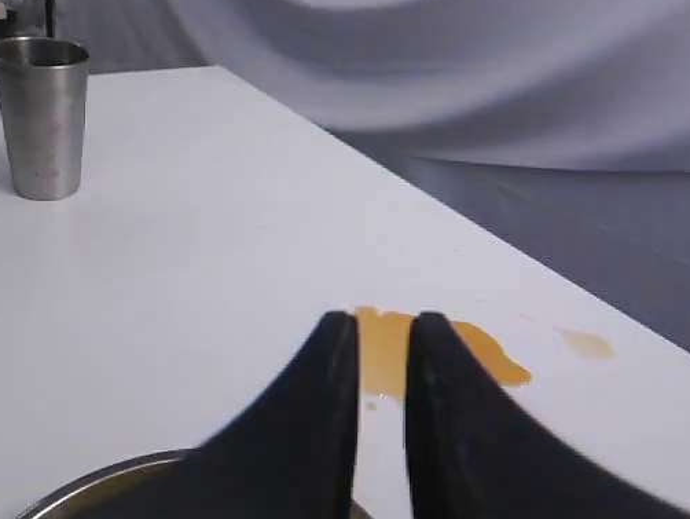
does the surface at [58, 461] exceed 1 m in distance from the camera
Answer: No
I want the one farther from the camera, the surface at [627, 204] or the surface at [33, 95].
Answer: The surface at [627, 204], by depth.
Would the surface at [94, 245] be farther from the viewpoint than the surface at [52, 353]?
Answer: Yes
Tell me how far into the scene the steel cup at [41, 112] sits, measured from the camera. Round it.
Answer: Close to 0.65 m.
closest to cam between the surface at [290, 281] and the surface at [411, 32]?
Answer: Pretty sure it's the surface at [290, 281].
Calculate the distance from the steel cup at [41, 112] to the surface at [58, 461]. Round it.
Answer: Looks like 0.35 m.
